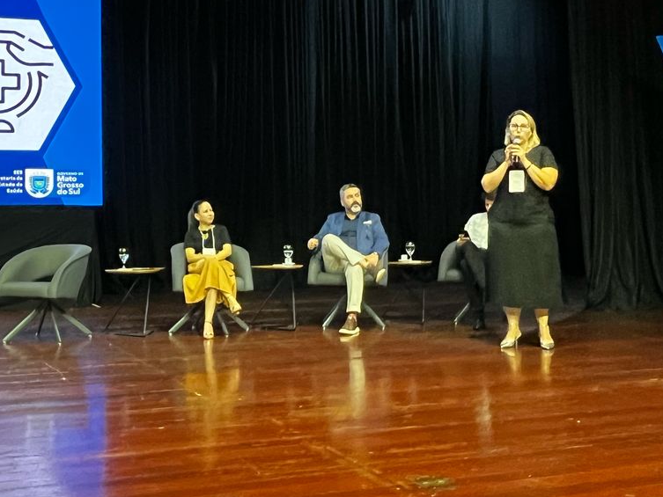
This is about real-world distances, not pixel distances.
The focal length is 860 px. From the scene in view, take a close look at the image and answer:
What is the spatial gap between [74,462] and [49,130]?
5271 mm

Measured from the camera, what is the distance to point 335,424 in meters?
3.13

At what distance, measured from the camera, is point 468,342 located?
539cm

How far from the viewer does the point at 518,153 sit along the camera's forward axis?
4794mm

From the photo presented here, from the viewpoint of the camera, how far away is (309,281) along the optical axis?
611 centimetres

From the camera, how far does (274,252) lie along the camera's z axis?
29.9 ft

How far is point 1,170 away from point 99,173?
2.87 feet

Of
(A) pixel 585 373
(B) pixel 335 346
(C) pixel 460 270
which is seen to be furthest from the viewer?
(C) pixel 460 270

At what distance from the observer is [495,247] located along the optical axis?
5.05 meters

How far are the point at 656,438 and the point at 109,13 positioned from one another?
257 inches

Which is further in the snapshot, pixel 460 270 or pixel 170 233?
pixel 170 233

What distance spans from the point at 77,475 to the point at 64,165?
5383 millimetres

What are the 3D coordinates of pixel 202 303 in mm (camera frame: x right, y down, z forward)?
(-1043, 440, 6897)

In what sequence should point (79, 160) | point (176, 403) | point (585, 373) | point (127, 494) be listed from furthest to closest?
point (79, 160) > point (585, 373) > point (176, 403) > point (127, 494)

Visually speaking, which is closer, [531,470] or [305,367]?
[531,470]

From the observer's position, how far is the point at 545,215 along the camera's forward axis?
195 inches

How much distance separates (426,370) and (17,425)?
2028mm

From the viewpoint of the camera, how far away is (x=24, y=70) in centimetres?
714

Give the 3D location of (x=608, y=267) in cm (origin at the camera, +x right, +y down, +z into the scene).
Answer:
(219, 13, 742)

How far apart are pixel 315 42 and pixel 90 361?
5648mm

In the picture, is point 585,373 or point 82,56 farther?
point 82,56

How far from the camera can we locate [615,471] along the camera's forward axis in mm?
2593

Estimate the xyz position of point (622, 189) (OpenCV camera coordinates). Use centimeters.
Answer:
(235, -51, 752)
